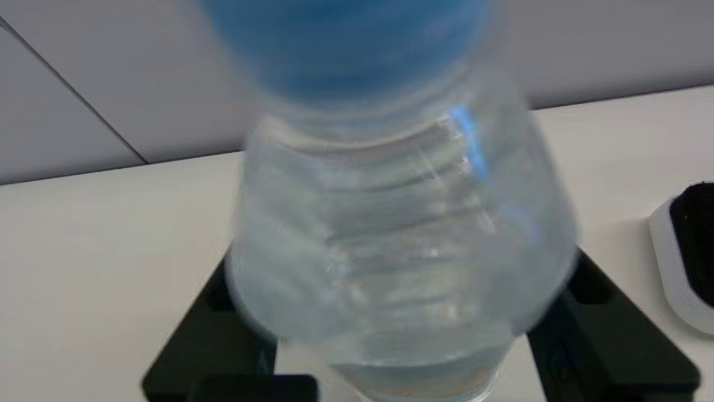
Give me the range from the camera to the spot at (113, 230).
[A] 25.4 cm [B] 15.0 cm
A
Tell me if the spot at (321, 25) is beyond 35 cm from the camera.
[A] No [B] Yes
A
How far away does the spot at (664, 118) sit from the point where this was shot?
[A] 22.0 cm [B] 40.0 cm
A
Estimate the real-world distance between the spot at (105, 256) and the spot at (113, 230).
1.9 cm.
